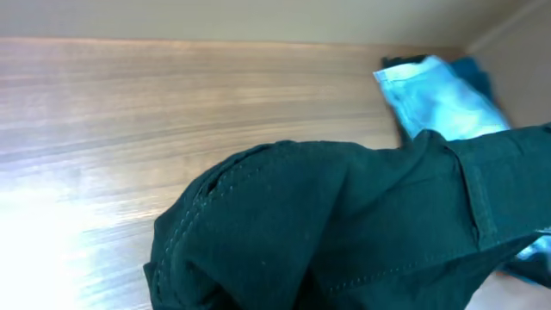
[request] What distance separates the spot at pixel (394, 80) from the spot at pixel (38, 226) in millimeters? Return JSON.
[reply] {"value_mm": 790}
[request] Range to the spot at pixel (394, 80) in millimeters? Return JSON.
[reply] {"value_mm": 729}
[request] How far does the spot at pixel (180, 63) lie from the point of view of this shot in millimeters? Return JSON.
[reply] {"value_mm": 585}
[request] Let me check the distance from the spot at pixel (59, 15) to the spot at pixel (226, 58). Use millimeters. Return JSON.
[reply] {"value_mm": 308}
[request] In this photo, does the spot at pixel (174, 127) lie less than 700 mm from the point the shot was taken from? Return JSON.
[reply] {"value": true}
[request] What's the distance from my viewpoint to the spot at pixel (38, 226) in millimeters? Return JSON.
[reply] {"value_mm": 395}
